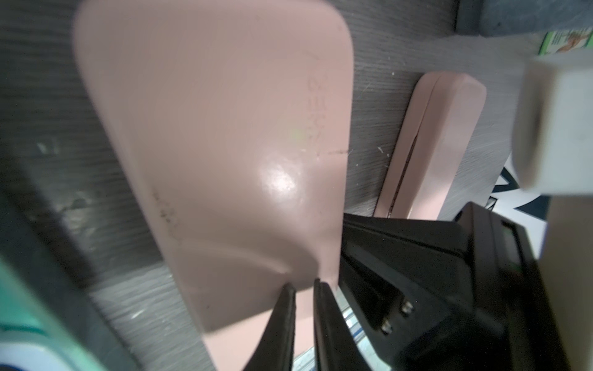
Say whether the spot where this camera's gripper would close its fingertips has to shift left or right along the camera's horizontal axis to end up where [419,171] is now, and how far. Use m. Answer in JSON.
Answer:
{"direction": "right", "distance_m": 0.089}

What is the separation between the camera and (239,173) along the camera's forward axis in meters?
0.061

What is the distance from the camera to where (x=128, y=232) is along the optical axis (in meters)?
0.082

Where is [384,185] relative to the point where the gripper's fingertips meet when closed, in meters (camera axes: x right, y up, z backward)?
(0.073, 0.047, -0.082)

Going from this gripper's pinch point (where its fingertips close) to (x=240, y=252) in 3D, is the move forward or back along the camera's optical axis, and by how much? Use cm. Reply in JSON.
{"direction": "back", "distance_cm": 2.5}

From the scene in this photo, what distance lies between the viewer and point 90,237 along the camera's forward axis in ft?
0.247

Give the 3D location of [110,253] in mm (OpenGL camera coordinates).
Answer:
(-74, -27, -81)

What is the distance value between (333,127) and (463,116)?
13.8 cm

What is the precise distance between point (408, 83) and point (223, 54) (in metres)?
0.144

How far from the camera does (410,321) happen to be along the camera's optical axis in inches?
3.22

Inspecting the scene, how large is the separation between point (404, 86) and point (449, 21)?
5.7 centimetres

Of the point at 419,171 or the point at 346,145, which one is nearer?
the point at 346,145

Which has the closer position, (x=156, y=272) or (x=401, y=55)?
(x=156, y=272)

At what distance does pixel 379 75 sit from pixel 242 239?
120mm

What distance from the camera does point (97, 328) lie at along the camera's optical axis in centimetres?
8.4

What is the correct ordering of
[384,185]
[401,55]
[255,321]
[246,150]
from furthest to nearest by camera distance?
[384,185]
[401,55]
[255,321]
[246,150]

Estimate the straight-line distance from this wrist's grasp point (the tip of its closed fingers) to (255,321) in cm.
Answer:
2.1

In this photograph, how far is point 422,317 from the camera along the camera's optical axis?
76 mm

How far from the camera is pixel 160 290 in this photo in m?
0.098

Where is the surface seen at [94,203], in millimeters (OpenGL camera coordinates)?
(-72, -8, -72)

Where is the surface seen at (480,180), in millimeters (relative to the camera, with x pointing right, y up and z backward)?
(324, 0, -371)

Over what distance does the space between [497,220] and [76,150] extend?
163 mm

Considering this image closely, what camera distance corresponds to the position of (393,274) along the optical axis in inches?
3.16

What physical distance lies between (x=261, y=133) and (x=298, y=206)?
0.095 feet

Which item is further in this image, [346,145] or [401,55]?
[401,55]

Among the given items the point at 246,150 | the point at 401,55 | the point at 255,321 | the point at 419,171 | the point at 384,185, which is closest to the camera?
the point at 246,150

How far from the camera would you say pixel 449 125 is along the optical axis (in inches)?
5.64
